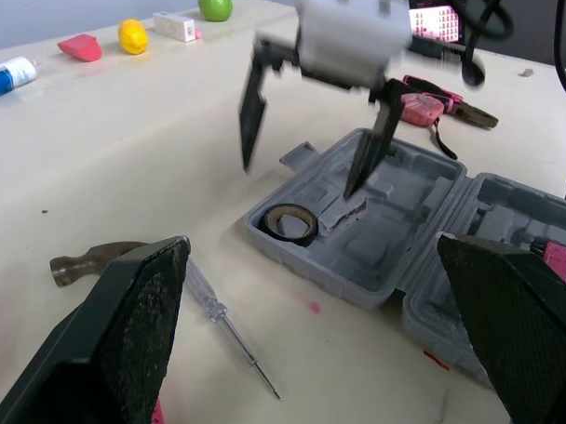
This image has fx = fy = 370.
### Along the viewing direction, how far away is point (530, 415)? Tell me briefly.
Close to 0.066 meters.

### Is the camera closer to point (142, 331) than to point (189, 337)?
Yes.

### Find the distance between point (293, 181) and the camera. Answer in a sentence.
I'd estimate 0.305 meters.

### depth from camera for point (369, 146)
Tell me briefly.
Roughly 0.233 meters from the viewpoint.

